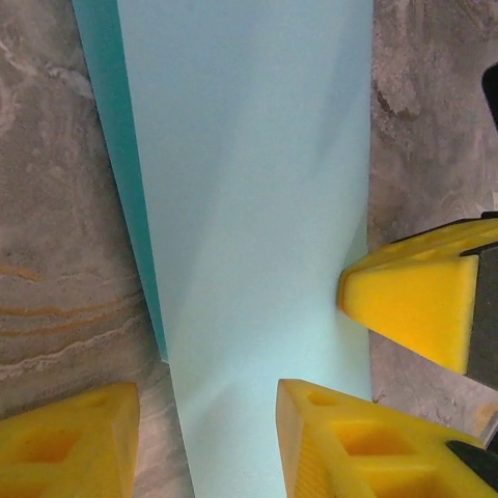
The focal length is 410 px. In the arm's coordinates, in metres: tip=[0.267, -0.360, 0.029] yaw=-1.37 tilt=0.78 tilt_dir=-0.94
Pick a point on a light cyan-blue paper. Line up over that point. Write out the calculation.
Light cyan-blue paper: pixel (251, 88)
Going straight down, the gripper lands at: (173, 384)
Error right in the image ≈ 0.024 m
Error up in the image ≈ 0.074 m
Image right, in the arm's axes = (cos(yaw), sin(yaw)) = (cos(-1.37), sin(-1.37)) = (0.199, -0.980)
Image up, in the arm's axes = (-sin(yaw), cos(yaw)) = (0.980, 0.199)
Move = error right * image right + error up * image up = 0.024 * (0.199, -0.980) + 0.074 * (0.980, 0.199) = (0.077, -0.009) m
New position = tip + move = (0.267, -0.360) + (0.077, -0.009) = (0.344, -0.369) m
Length of the move = sqrt(0.077^2 + (-0.009)^2) = 0.078 m
Lined up before the move (within 0.02 m)? 0.078 >= 0.02, so no
